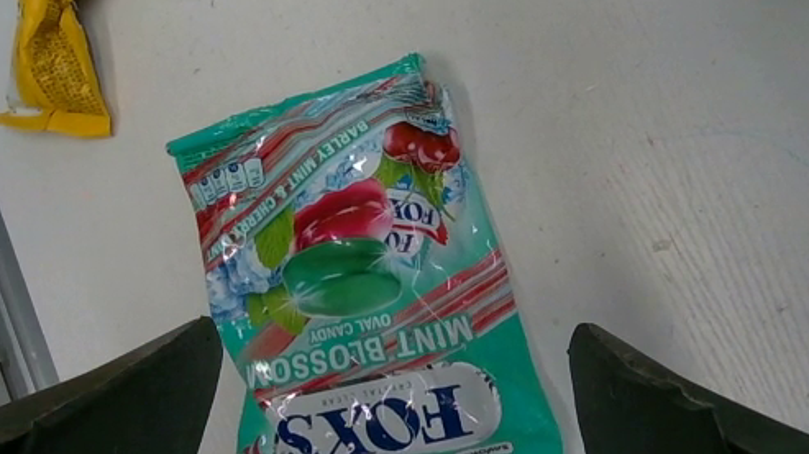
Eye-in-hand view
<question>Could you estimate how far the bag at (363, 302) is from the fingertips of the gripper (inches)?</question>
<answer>4 inches</answer>
